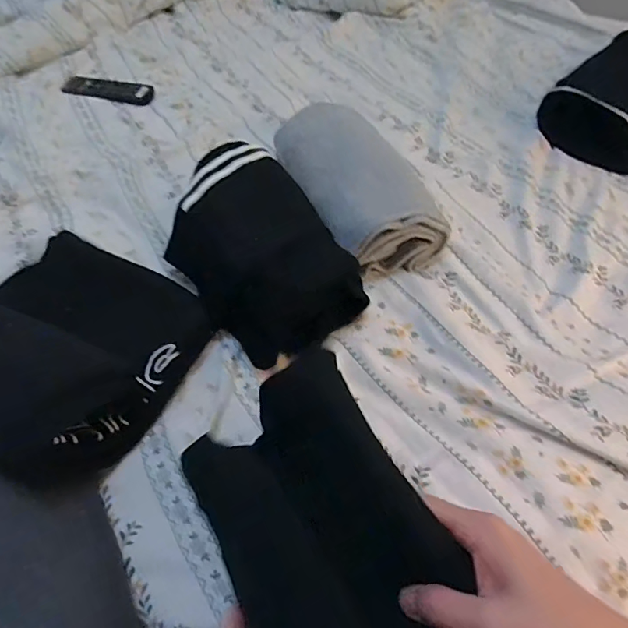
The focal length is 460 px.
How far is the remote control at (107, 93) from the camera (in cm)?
81.5
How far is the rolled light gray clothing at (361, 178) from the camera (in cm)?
57.7
